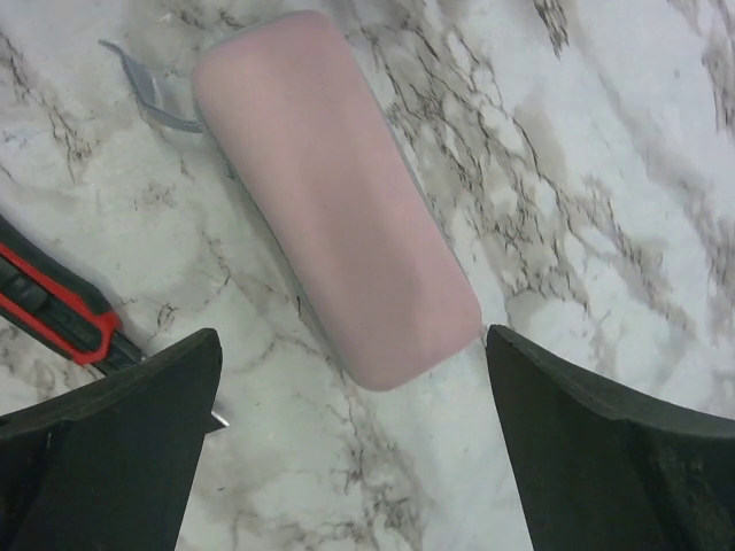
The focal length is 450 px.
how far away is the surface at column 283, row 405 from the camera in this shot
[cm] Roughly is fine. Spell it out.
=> Twenty-five centimetres.
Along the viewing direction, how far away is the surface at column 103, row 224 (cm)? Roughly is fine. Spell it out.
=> Twenty-two centimetres.
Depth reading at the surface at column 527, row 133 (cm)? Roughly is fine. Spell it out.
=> Twenty-six centimetres.
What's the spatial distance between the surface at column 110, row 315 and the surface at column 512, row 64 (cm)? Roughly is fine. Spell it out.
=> Twenty-five centimetres.
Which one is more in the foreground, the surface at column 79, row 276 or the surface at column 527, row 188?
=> The surface at column 79, row 276.
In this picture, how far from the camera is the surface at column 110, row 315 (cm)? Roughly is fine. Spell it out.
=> Twenty-two centimetres.
